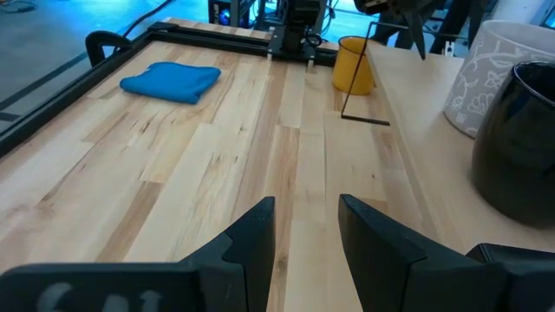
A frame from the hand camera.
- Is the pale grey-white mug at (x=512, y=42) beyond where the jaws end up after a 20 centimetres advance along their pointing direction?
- no
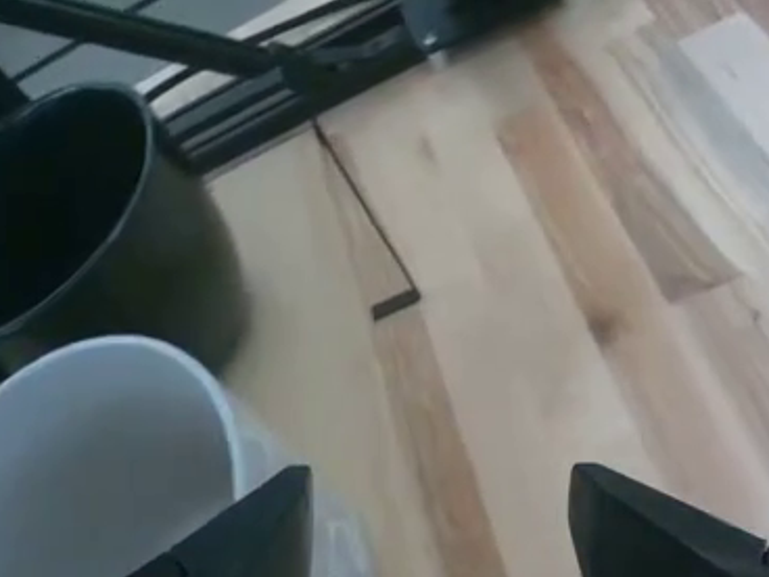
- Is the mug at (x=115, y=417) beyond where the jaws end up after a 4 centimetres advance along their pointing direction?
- yes
